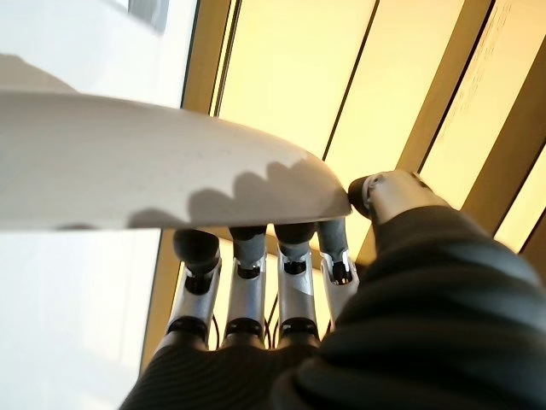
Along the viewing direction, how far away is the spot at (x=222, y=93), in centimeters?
Roughly 49.9 cm from the viewpoint.
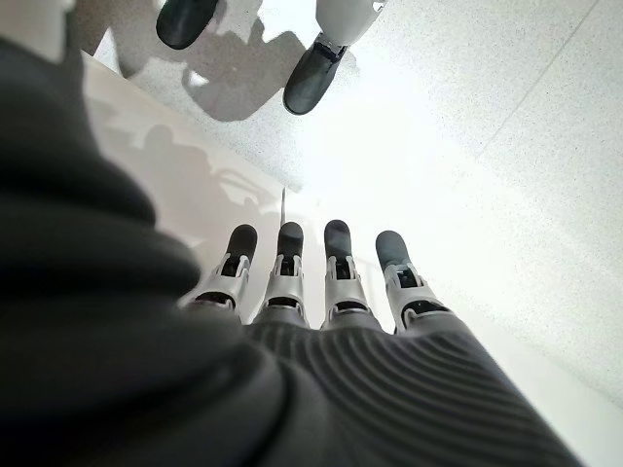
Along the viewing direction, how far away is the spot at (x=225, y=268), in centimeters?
Roughly 10.8 cm from the viewpoint.
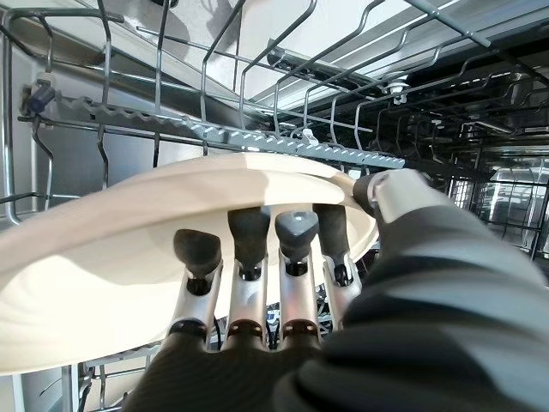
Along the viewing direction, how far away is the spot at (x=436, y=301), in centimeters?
Roughly 5.1 cm from the viewpoint.
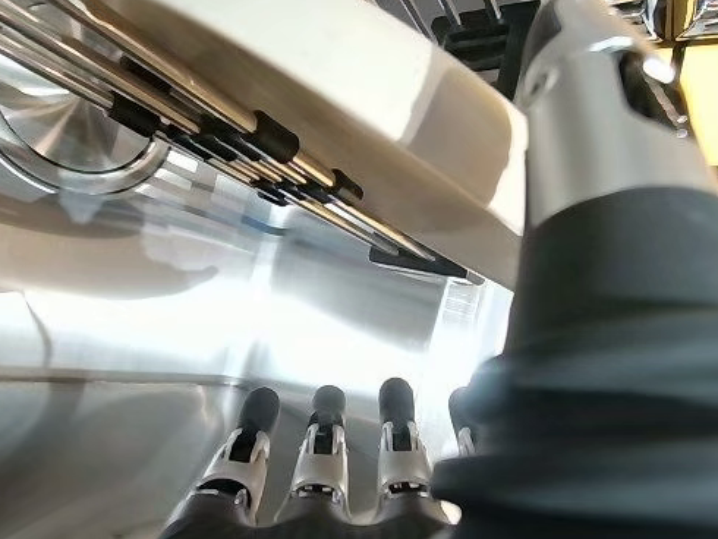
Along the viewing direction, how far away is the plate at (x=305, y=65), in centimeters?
Roughly 11.7 cm from the viewpoint.
